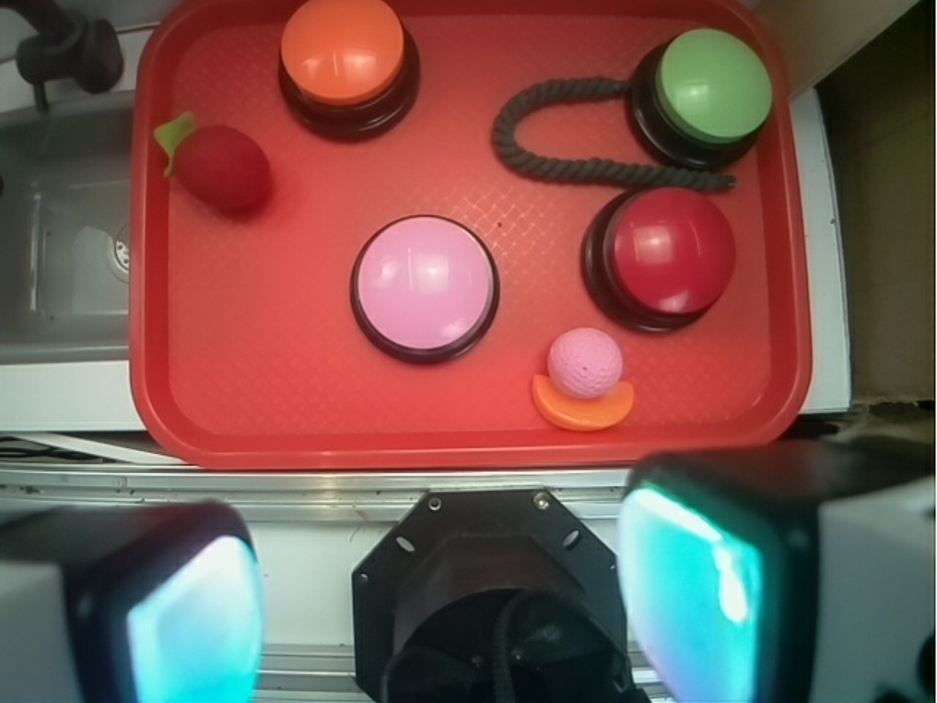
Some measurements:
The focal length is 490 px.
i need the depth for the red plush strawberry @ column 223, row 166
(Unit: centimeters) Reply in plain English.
Along the camera's viewing axis, the red plush strawberry @ column 223, row 166 is 26.0 centimeters out.

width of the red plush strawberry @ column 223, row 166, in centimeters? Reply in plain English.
The span of the red plush strawberry @ column 223, row 166 from edge to edge is 4.3 centimeters.

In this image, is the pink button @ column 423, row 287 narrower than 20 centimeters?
Yes.

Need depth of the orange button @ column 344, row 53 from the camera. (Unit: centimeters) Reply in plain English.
The z-distance from the camera to the orange button @ column 344, row 53 is 26.1 centimeters.

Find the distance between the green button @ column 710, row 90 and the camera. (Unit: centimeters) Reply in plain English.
From the viewpoint of this photo, the green button @ column 710, row 90 is 26.3 centimeters away.

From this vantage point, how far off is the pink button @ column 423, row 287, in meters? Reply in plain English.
Measured from the camera, the pink button @ column 423, row 287 is 0.254 meters away.

